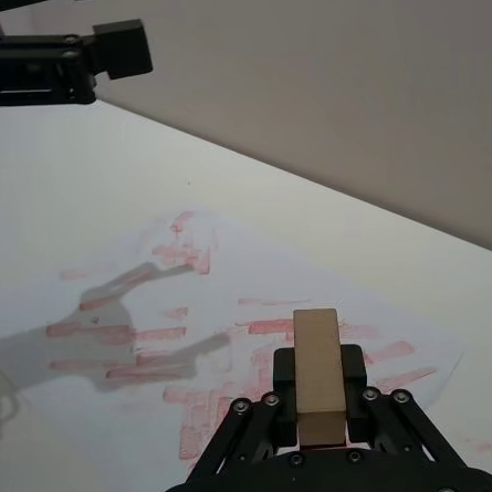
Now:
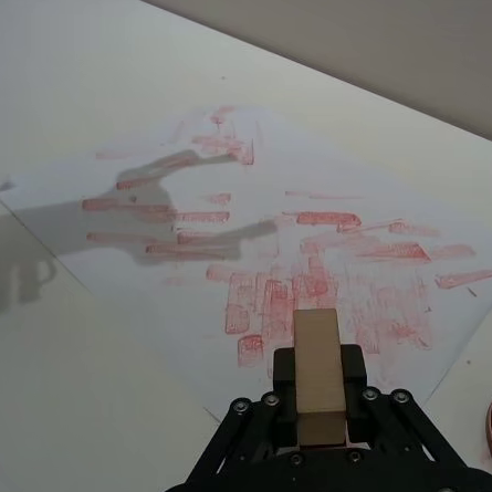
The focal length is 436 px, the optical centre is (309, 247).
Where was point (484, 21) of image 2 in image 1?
[414, 124]
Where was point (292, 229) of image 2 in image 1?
[244, 340]
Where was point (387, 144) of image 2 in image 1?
[335, 240]
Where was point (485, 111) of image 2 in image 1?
[425, 199]
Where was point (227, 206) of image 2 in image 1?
[184, 320]
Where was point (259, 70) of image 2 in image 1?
[217, 170]
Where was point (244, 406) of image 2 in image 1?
on the gripper
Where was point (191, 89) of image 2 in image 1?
[153, 196]
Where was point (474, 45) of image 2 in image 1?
[408, 144]
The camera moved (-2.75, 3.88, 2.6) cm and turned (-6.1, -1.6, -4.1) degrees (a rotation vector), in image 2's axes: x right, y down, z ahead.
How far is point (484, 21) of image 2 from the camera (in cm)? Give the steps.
In image 1: (414, 124)
Lens distortion: small
Without the rotation = (414, 124) rotated by (6.1, 1.6, 4.1) degrees = (442, 80)
Disparity in y = 80 − 21 = 59 px
Pixels from centre = 80 − 247 = -167 px
Depth = (focal length × move down − pixels from centre × move ahead) ÷ disparity = (436 × 3.88 − (-167) × 2.6) ÷ 59 = (1691.68 − (-434.2)) ÷ 59 = 2125.88 ÷ 59 = 36.0 cm
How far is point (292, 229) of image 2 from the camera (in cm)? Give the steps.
In image 1: (244, 340)
Lens distortion: small
Without the rotation = (244, 340) rotated by (6.1, 1.6, 4.1) degrees = (253, 288)
Disparity in y = 288 − 229 = 59 px
Pixels from centre = 288 − 247 = 41 px
Depth = (focal length × move down − pixels from centre × move ahead) ÷ disparity = (436 × 3.88 − 41 × 2.6) ÷ 59 = (1691.68 − 106.6) ÷ 59 = 1585.08 ÷ 59 = 26.9 cm
